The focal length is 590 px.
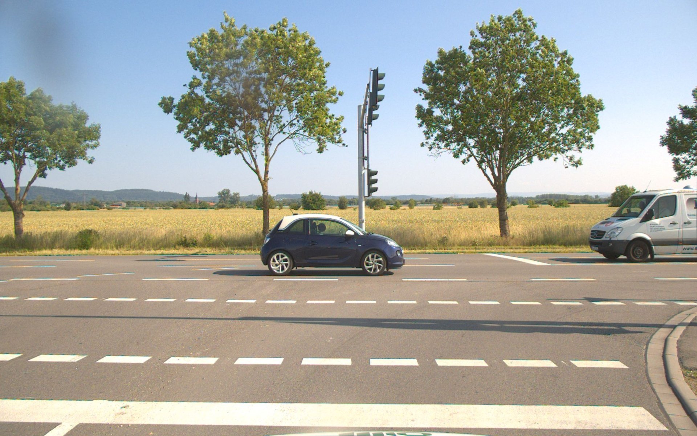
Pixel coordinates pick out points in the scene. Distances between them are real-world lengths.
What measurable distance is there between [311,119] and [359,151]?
270 inches

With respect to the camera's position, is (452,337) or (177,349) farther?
(452,337)

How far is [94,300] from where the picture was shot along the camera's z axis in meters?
10.1

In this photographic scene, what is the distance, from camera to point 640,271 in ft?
50.8

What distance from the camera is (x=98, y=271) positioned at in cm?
1592

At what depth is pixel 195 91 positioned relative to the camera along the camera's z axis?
111 feet

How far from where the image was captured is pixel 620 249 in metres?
18.7

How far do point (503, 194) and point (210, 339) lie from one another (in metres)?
29.3

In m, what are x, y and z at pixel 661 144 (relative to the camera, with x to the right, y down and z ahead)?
(19.91, -4.34, 37.97)

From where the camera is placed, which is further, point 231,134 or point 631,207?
point 231,134

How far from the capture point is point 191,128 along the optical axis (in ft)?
108

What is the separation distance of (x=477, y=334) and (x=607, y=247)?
1344cm

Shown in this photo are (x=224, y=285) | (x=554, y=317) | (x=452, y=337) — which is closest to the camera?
(x=452, y=337)

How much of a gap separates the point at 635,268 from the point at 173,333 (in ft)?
43.4

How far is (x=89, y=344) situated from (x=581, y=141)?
30.0 meters

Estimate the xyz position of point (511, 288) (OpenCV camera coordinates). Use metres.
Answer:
(3.20, 1.43, 11.93)

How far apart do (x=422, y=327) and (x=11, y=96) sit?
32.6 meters

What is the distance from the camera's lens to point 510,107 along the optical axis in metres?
32.2

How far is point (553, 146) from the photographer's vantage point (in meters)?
31.1

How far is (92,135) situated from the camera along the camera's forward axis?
36357 mm

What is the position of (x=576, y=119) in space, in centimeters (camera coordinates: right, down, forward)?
(1253, -509, 3304)

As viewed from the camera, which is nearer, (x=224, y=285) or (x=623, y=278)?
(x=224, y=285)

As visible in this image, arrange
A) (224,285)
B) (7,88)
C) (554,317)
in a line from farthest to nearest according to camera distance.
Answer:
(7,88) > (224,285) > (554,317)
